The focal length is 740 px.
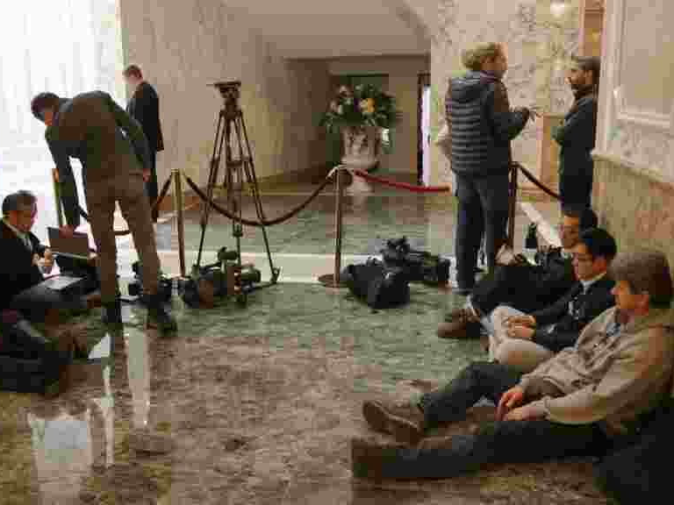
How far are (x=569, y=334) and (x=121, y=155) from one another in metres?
2.86

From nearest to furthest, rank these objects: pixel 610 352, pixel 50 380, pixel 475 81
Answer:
pixel 610 352 < pixel 50 380 < pixel 475 81

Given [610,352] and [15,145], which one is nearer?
[610,352]

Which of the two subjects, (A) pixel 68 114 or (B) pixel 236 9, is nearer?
(A) pixel 68 114

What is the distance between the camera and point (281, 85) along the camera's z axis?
1290 cm

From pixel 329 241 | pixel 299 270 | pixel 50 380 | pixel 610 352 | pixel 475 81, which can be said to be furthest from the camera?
pixel 329 241

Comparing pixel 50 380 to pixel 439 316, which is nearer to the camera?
pixel 50 380

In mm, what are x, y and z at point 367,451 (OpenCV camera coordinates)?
(118, 782, 2926)

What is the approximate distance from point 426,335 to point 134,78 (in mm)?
4975

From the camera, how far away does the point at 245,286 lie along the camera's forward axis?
5697mm

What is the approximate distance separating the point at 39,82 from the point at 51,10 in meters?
0.86

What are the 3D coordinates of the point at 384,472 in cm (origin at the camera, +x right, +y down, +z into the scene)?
(19, 86, 293)

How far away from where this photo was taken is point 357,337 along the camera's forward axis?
4.70 m

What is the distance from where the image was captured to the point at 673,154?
306 centimetres

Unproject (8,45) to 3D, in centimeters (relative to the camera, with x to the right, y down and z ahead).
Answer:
(-350, -221, 777)

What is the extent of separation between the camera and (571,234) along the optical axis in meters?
4.08

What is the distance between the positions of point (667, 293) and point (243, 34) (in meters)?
9.62

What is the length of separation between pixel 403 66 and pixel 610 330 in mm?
12589

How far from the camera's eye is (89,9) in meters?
8.54

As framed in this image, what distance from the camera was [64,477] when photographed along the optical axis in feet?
9.84

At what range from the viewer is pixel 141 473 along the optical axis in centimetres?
303

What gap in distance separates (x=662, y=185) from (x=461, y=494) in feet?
4.98

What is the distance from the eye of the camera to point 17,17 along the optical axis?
7.86 metres
